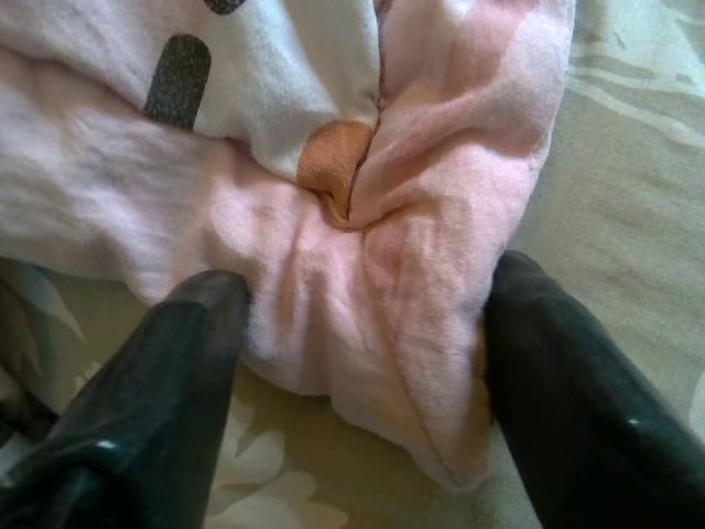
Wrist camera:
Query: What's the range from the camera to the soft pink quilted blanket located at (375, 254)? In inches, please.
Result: Approximately 3.5 in.
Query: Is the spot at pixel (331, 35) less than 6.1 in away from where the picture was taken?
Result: yes
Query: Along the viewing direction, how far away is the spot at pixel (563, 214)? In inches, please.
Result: It's roughly 3.9 in from the lens.
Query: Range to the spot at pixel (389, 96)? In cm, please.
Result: The spot at pixel (389, 96) sits about 9.1 cm away.
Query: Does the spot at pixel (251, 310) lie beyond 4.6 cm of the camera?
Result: yes
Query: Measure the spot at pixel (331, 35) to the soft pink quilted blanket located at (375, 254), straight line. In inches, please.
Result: Just about 1.8 in.
